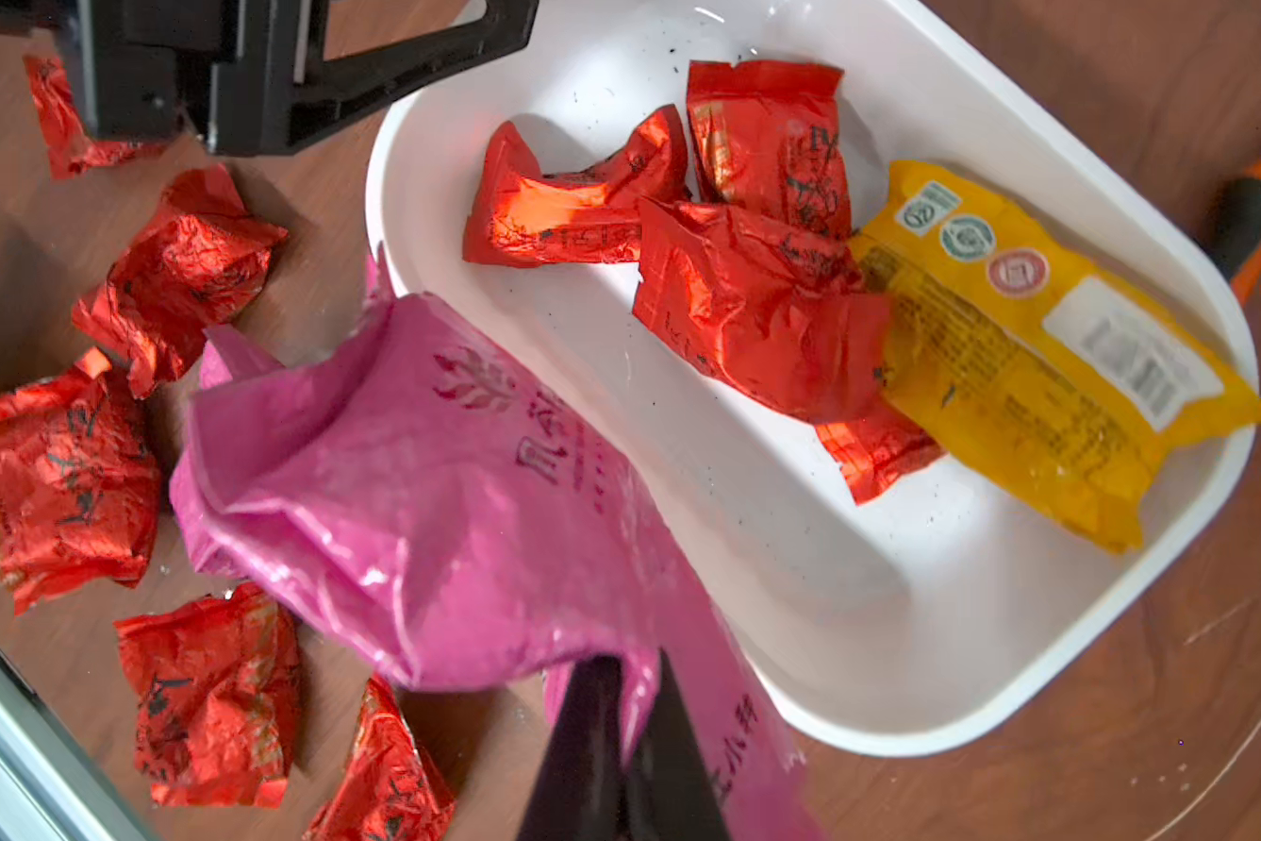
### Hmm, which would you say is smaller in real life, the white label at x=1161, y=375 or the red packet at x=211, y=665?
white label

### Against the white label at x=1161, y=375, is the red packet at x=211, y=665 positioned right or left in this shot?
left

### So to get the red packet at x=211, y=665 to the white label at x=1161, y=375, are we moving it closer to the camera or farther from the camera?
closer

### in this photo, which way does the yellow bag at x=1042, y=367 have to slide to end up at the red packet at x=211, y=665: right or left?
left

